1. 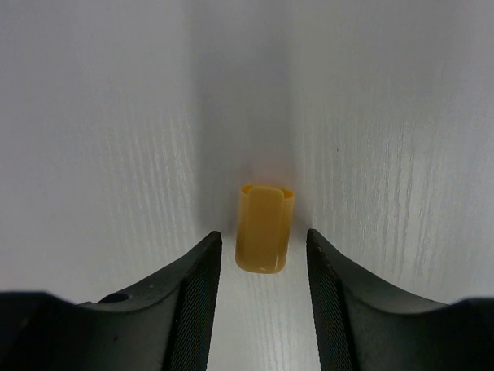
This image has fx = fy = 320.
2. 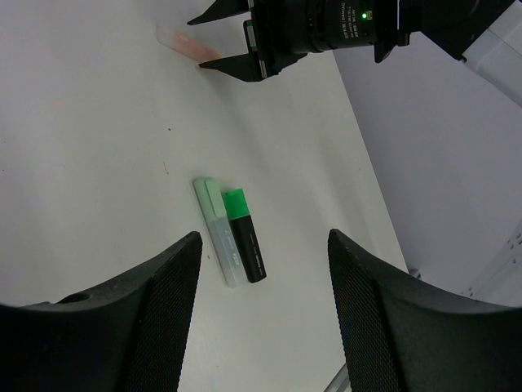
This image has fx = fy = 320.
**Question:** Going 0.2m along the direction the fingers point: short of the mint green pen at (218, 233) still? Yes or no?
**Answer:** No.

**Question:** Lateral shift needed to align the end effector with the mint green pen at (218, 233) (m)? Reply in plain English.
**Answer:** That's 0.046m to the left.

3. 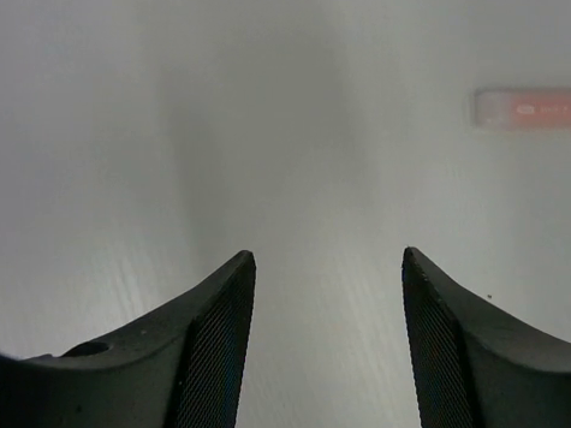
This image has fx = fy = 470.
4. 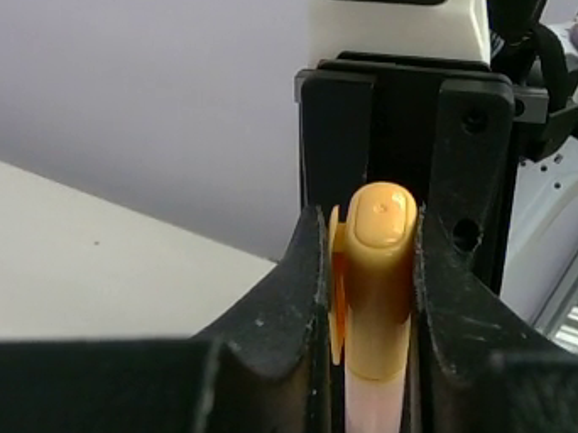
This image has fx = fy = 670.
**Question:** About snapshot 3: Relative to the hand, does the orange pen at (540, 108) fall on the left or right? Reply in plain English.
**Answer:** Hmm, right.

